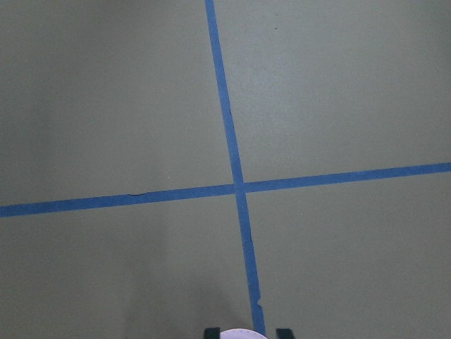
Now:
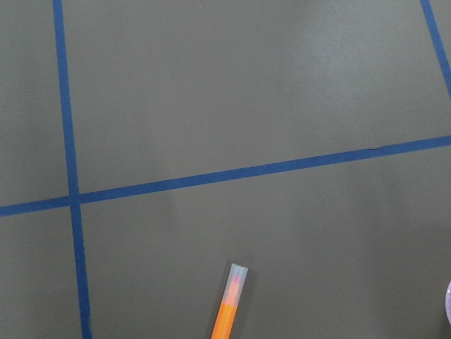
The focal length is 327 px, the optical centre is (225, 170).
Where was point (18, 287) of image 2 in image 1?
out of view
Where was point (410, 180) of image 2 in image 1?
[171, 231]
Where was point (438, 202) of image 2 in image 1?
[199, 257]
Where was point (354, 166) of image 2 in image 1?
[111, 213]
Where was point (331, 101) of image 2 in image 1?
[100, 142]
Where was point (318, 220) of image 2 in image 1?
[56, 274]
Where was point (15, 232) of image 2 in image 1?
out of view
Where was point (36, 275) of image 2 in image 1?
out of view
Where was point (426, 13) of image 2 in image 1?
[216, 65]
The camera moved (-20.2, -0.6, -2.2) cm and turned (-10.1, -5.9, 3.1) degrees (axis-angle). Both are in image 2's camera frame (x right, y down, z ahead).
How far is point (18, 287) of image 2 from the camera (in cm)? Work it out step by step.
Match in image 1: out of view, so can't triangulate
Depth ≈ 31.3 cm
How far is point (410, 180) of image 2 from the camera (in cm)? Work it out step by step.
Match in image 1: (171, 231)
Lens distortion: small
Without the rotation = (171, 231) rotated by (10.1, 5.9, -3.1) degrees = (208, 174)
Parallax in x = 208 - 410 = -202 px
Pixels from centre = 208 - 225 = -17 px
Depth = (focal length · move right - pixels from centre · move ahead) / parallax = (327 · (-20.2) - (-17) · (-2.2)) / (-202) = (-6605.4 - 37.4) / (-202) = -6642.8 / (-202) = 32.9 cm
